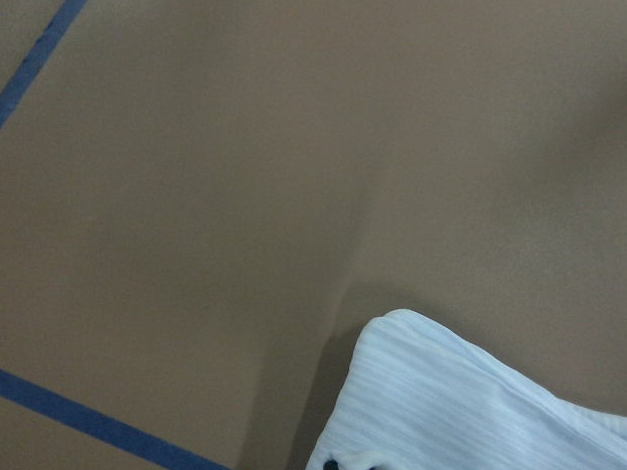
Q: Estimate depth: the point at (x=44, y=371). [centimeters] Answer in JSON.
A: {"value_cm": 20.4}
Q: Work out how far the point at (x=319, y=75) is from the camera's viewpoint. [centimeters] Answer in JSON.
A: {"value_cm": 25.6}
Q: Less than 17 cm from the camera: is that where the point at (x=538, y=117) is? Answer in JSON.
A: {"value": false}
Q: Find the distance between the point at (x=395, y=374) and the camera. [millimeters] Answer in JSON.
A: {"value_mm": 211}
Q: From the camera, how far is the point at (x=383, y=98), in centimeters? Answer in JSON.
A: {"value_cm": 25.7}
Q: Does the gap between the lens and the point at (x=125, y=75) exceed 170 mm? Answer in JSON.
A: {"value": true}
